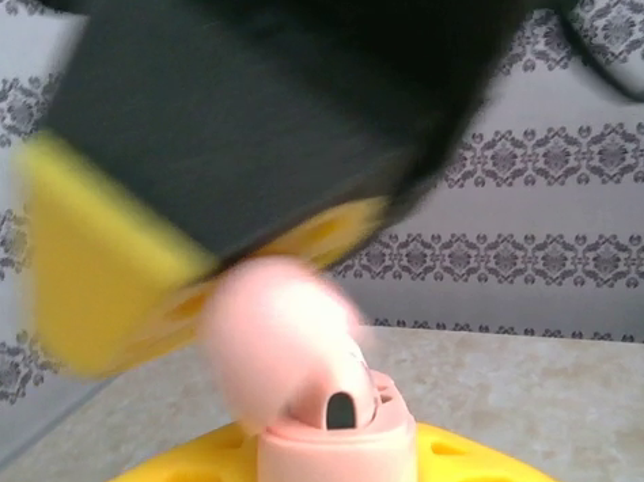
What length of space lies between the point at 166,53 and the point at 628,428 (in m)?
0.53

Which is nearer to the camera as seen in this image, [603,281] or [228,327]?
[228,327]

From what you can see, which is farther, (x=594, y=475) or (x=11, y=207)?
(x=11, y=207)

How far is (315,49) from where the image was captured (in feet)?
0.28

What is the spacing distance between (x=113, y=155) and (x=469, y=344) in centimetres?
61.7

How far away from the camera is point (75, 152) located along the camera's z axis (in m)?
0.08

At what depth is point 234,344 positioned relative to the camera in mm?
68

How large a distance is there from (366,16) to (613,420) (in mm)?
517

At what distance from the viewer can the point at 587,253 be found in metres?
0.65

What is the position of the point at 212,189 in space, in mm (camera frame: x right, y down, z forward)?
(-15, -7, 75)

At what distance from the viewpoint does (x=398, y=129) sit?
0.08 metres

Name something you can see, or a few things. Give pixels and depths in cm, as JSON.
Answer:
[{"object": "pinkish earbud", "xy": [345, 403], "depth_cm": 6.5}, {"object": "lid", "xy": [272, 331], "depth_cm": 6.8}]

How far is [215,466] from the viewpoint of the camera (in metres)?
0.07

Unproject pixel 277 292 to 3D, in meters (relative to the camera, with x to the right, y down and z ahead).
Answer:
(-0.006, 0.007, 0.071)

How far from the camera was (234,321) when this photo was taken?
0.07m

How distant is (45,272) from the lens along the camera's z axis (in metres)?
0.08

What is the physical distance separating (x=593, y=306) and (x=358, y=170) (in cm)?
68.2

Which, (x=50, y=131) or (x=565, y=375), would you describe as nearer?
(x=50, y=131)
